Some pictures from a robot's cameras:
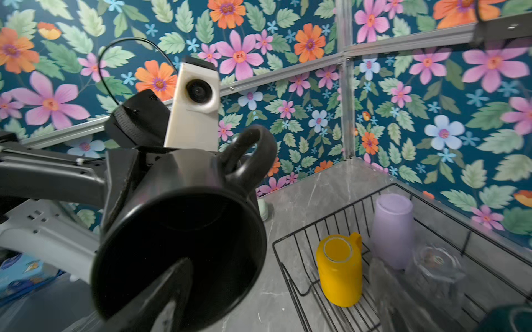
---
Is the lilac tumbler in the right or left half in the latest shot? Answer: right
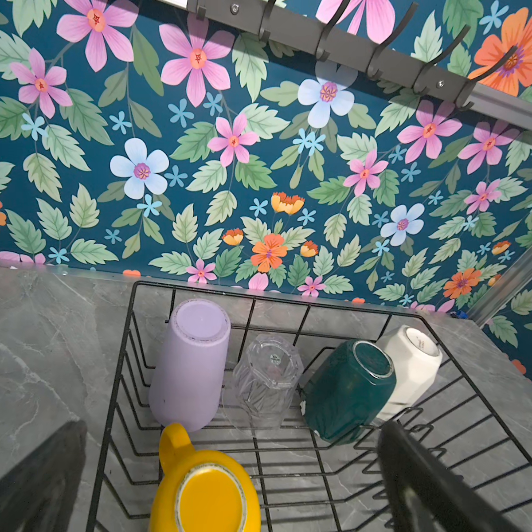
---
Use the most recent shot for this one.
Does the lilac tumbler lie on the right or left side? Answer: left
